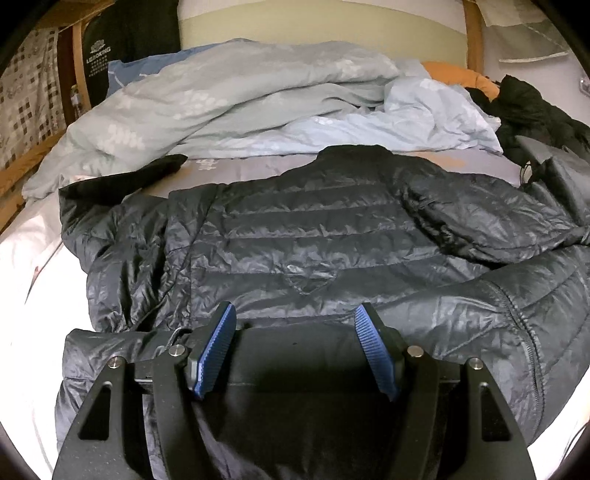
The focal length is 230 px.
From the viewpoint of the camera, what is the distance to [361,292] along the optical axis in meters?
0.15

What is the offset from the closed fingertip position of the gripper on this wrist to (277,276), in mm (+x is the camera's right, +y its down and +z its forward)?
(-10, -12, 38)

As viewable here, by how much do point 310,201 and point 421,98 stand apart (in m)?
0.52

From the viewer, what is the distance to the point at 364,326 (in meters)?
0.10

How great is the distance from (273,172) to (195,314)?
276 mm

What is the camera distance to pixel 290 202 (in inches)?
9.45

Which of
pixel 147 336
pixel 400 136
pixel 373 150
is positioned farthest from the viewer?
pixel 400 136

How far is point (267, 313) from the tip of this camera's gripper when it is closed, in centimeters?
2.4

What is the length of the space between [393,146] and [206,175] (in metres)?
0.37

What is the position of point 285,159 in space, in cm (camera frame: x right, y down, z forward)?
(-1.1, -16.1, 40.3)

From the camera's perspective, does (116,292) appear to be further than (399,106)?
No

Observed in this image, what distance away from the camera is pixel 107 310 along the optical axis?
118 millimetres

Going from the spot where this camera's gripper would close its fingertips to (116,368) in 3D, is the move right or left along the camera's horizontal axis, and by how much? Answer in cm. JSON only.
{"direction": "left", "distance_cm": 6.5}

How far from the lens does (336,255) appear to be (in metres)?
0.18

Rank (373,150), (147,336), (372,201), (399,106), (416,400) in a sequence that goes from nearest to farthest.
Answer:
(416,400), (147,336), (372,201), (373,150), (399,106)

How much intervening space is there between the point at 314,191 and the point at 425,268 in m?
0.15

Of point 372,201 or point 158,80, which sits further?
point 158,80

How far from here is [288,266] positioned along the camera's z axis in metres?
0.17

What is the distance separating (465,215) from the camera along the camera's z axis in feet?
0.57

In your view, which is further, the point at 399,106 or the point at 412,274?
the point at 399,106

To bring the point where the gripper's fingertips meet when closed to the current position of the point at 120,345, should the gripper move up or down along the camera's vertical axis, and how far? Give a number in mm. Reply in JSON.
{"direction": "down", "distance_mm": 22}

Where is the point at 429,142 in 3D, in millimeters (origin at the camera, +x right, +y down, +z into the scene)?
(306, -230, 398)

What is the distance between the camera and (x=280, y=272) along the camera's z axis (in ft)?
0.56

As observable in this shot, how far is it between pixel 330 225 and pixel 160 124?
1.514 feet

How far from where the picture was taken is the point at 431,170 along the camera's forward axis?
25.7 centimetres

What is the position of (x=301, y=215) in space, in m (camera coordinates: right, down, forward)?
(0.010, -0.030, 0.223)

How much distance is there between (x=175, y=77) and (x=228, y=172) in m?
0.37
